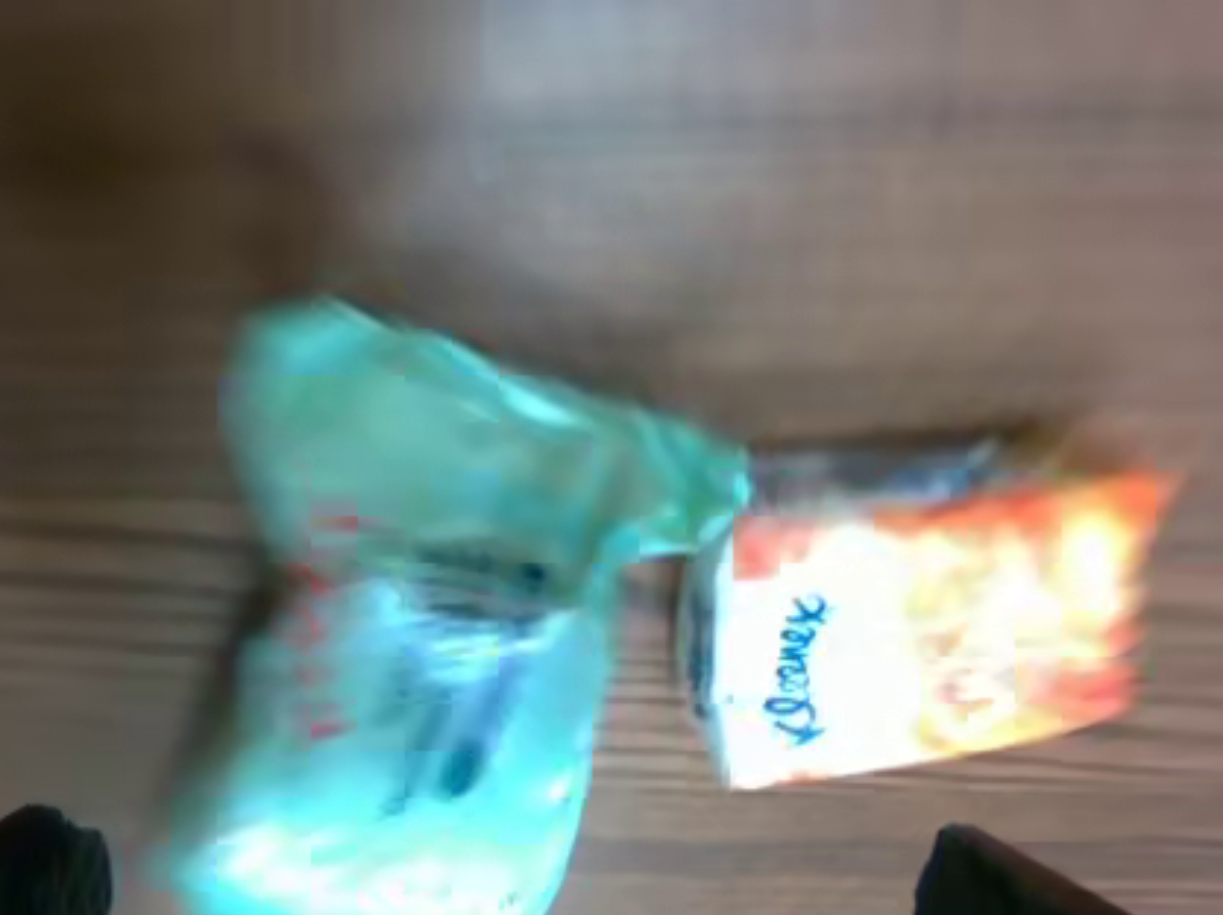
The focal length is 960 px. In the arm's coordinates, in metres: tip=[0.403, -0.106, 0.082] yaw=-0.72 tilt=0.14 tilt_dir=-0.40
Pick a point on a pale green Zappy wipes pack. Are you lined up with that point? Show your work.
Pale green Zappy wipes pack: at (461, 488)
Where the gripper would land: (449, 614)
Error right in the image ≈ 0.002 m
Error up in the image ≈ 0.018 m
Image right, in the arm's axes = (cos(yaw), sin(yaw)) = (cos(-0.72), sin(-0.72)) = (0.752, -0.659)
Image up, in the arm's axes = (-sin(yaw), cos(yaw)) = (0.659, 0.752)
Move = error right * image right + error up * image up = 0.002 * (0.752, -0.659) + 0.018 * (0.659, 0.752) = (0.013, 0.012) m
New position = tip + move = (0.403, -0.106) + (0.013, 0.012) = (0.416, -0.094) m
Distance to move = sqrt(0.013^2 + 0.012^2) = 0.018 m
Lined up (within 0.02 m)? 0.018 < 0.02, so yes
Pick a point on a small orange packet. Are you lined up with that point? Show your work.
Small orange packet: at (913, 596)
Where the gripper would land: (449, 614)
Error right in the image ≈ 0.082 m
Error up in the image ≈ -0.007 m
Image right, in the arm's axes = (cos(yaw), sin(yaw)) = (cos(-0.72), sin(-0.72)) = (0.752, -0.659)
Image up, in the arm's axes = (-sin(yaw), cos(yaw)) = (0.659, 0.752)
Move = error right * image right + error up * image up = 0.082 * (0.752, -0.659) + (-0.007) * (0.659, 0.752) = (0.057, -0.059) m
New position = tip + move = (0.403, -0.106) + (0.057, -0.059) = (0.460, -0.165) m
Distance to move = sqrt(0.057^2 + (-0.059)^2) = 0.082 m
Lined up (within 0.02 m)? 0.082 >= 0.02, so no
